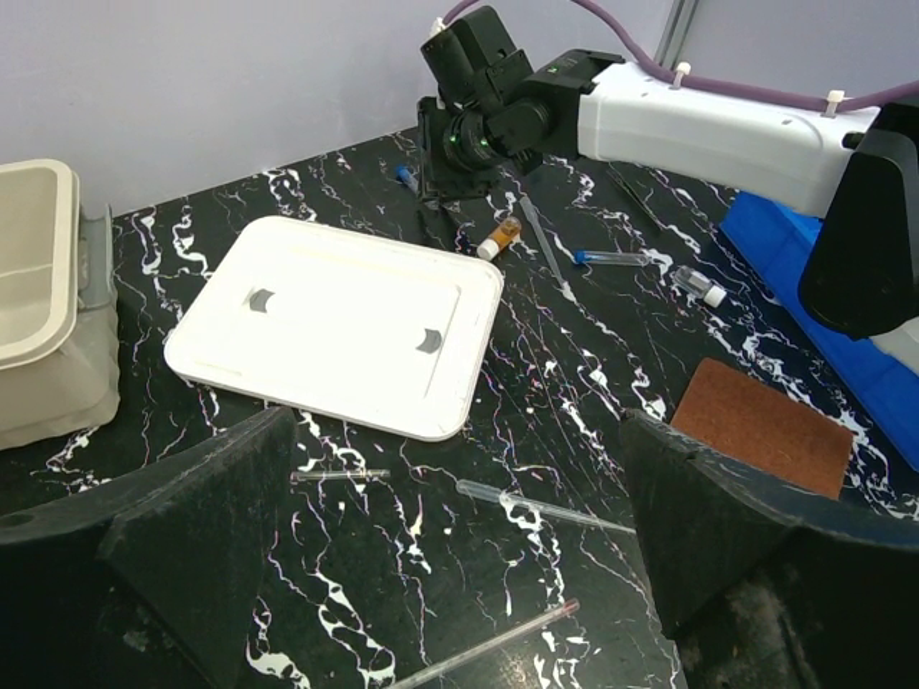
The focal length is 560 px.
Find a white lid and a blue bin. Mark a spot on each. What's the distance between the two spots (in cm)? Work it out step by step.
White lid: pixel (342, 323), depth ≈ 56.5 cm
Blue bin: pixel (773, 237), depth ≈ 60.1 cm
Difference across the image ≈ 46.7 cm
Depth difference = 60.1 - 56.5 = 3.6 cm
Straight-line distance = √(difference across the image² + depth difference²) = √(46.7² + 3.6²) = 46.8 cm
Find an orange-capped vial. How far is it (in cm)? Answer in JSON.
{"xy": [506, 233], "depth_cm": 64.4}
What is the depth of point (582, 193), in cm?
70.7
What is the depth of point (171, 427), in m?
0.498
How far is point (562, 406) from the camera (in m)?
0.528
